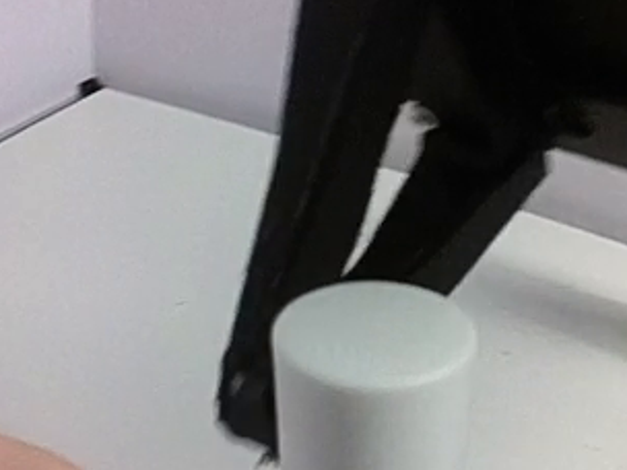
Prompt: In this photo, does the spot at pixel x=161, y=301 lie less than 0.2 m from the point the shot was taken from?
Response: no

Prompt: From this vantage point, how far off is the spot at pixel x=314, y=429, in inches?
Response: 2.3

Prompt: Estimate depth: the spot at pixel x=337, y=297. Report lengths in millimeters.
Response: 67

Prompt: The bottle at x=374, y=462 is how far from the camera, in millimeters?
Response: 59

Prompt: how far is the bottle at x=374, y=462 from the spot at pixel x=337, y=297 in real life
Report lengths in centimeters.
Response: 1.6

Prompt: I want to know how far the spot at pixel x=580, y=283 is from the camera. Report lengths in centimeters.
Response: 59.1

